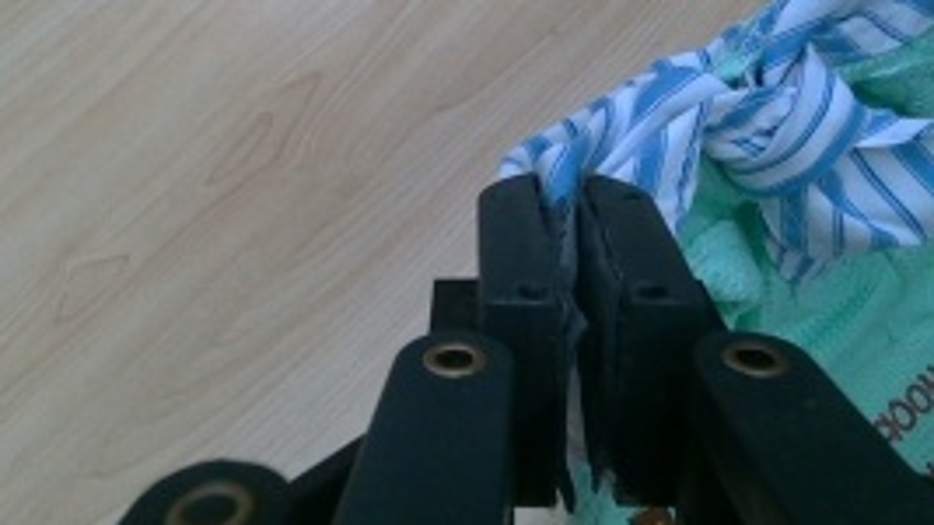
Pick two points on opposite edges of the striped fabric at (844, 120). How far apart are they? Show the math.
Actual size ≈ 4.3 cm
Endpoints: (765, 9), (928, 237)
Apparent size = √((928 − 765)² + (237 − 9)²) = 280 px
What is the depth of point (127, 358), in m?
0.25
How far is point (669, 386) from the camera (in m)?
0.07
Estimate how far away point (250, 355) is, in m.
0.25
